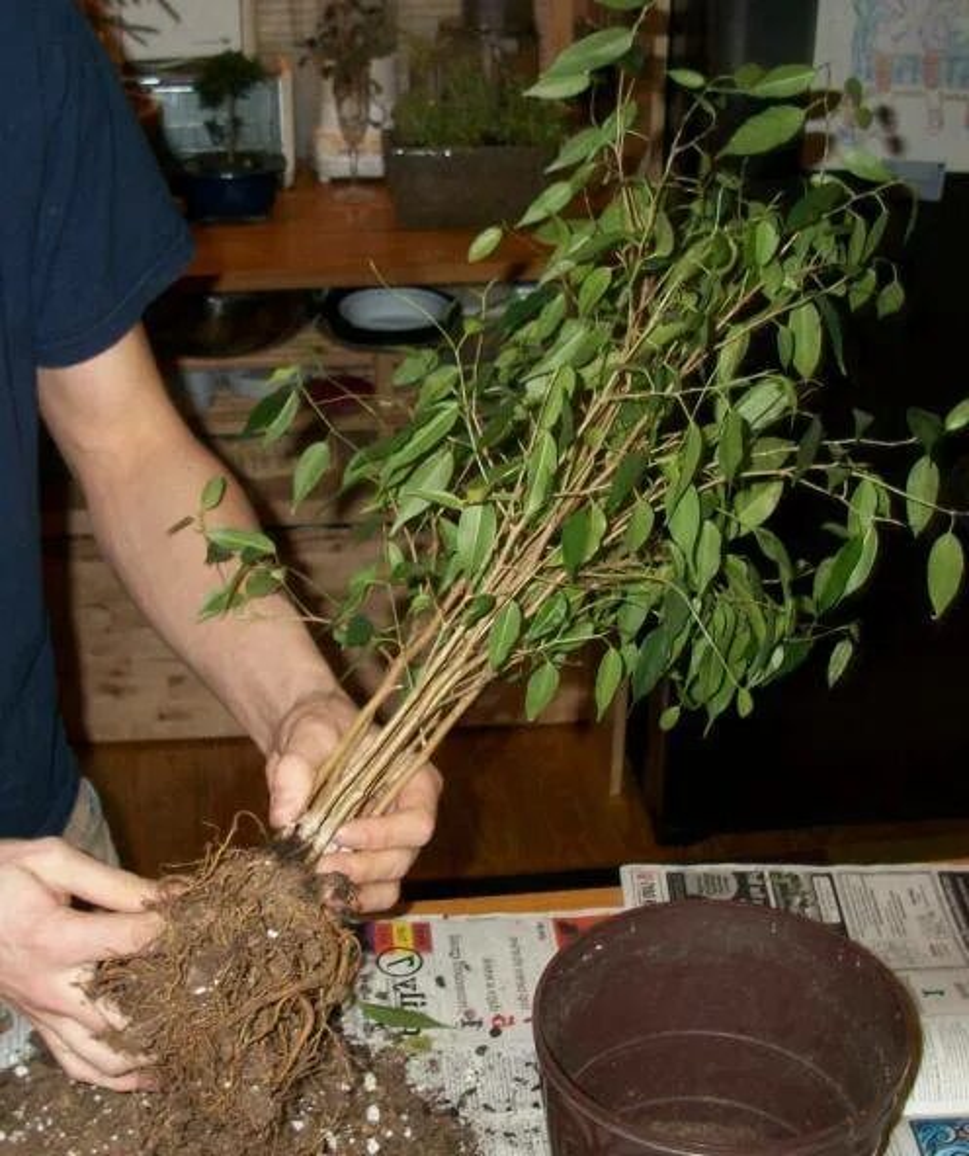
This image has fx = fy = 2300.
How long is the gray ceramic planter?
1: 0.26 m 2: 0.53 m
1: 0.26 m
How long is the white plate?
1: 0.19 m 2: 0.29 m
1: 0.19 m
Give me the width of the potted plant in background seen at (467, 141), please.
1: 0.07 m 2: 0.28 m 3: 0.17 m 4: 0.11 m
2: 0.28 m
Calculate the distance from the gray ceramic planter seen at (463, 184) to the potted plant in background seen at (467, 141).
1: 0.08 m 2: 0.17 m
1: 0.08 m
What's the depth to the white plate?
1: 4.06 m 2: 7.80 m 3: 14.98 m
1: 4.06 m
